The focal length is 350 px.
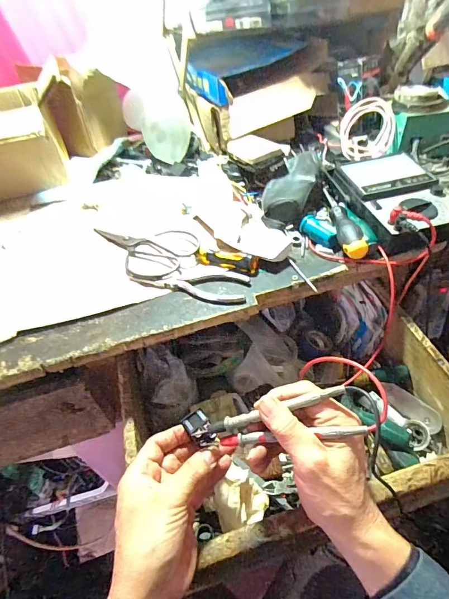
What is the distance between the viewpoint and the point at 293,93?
62.8cm

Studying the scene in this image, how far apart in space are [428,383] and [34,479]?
0.81 m

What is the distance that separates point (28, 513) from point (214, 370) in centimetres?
63.5

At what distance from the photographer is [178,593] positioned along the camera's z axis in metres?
0.28

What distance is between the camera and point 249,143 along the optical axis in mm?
586

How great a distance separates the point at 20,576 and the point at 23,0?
1220 mm

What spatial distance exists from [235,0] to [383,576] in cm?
73.5

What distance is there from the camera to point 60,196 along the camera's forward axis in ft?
2.16

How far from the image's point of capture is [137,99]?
2.234 feet

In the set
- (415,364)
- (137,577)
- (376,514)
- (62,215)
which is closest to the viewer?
(137,577)

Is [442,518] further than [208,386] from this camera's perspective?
Yes

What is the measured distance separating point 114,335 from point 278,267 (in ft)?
0.71

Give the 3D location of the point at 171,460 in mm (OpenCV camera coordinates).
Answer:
(-54, 163, 358)

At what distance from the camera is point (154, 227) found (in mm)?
541

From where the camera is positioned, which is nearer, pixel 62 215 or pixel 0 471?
pixel 62 215

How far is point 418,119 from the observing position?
1.858 ft

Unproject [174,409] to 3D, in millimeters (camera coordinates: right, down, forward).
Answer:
(-68, 149, 481)

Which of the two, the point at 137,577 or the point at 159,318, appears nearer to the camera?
the point at 137,577

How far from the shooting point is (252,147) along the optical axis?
0.57 metres

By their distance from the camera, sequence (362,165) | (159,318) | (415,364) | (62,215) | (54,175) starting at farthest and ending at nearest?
(54,175)
(62,215)
(362,165)
(415,364)
(159,318)

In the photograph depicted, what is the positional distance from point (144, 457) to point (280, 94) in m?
0.62

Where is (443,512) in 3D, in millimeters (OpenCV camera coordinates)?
(440, 428, 710)

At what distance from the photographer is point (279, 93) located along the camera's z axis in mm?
628
